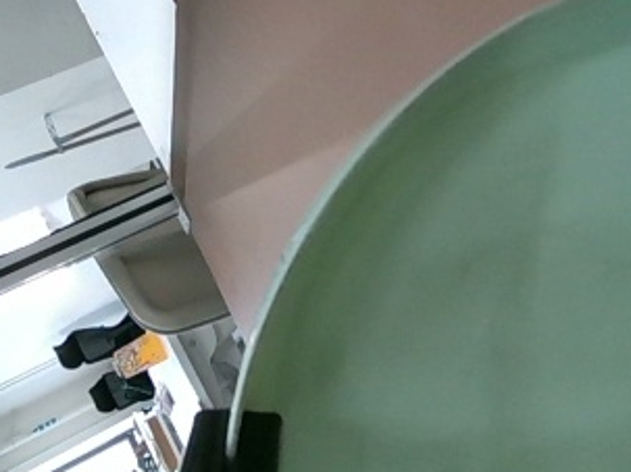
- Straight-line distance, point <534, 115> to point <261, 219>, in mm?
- Roughly 611mm.
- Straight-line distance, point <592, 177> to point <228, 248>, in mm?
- Roughly 808mm.
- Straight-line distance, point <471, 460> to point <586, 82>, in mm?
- Roughly 94mm.
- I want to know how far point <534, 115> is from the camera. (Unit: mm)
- Roughly 161mm.
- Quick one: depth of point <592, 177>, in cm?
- Roughly 17.5cm.
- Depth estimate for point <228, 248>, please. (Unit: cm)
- Roughly 96.6cm.
